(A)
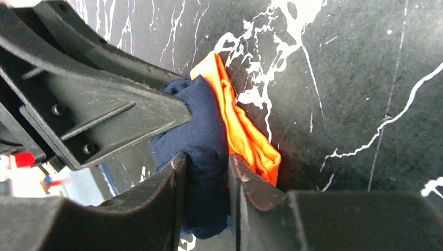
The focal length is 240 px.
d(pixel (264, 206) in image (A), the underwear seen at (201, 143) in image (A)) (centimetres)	8
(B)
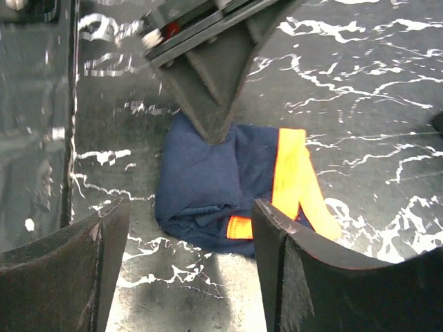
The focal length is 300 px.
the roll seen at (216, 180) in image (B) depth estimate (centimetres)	21
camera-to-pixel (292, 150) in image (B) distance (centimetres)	24
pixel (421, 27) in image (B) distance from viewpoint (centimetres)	33
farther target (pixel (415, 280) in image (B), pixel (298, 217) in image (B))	pixel (298, 217) in image (B)
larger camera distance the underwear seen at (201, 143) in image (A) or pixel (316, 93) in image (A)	underwear seen at (201, 143) in image (A)
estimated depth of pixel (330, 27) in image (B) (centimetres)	32
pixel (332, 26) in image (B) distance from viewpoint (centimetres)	32
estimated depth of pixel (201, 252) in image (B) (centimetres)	22
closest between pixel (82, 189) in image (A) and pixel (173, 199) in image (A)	pixel (173, 199) in image (A)
